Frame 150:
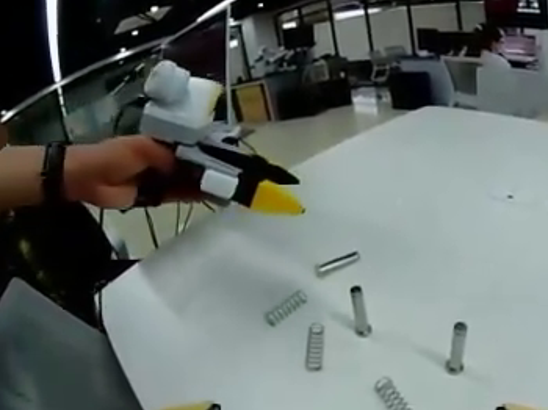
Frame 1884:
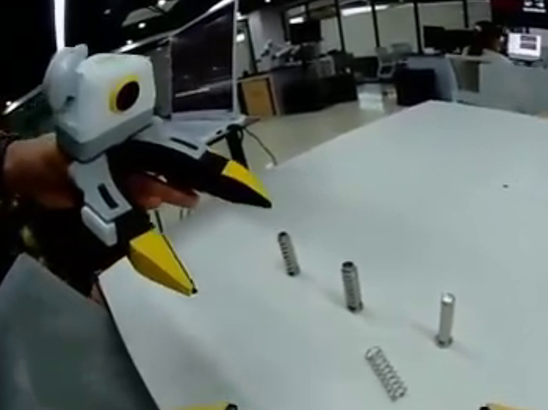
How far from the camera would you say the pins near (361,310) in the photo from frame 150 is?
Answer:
28.9 centimetres
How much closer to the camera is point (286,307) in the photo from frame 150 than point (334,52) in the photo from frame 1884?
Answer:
492.9 centimetres
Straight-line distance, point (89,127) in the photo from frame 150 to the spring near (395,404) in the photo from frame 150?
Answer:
647.1 centimetres
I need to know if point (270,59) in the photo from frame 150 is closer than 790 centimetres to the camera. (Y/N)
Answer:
Y
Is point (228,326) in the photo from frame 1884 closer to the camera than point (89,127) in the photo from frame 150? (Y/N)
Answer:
Y
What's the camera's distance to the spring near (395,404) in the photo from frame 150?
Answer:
22.0 centimetres
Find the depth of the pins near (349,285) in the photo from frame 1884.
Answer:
30.8 centimetres
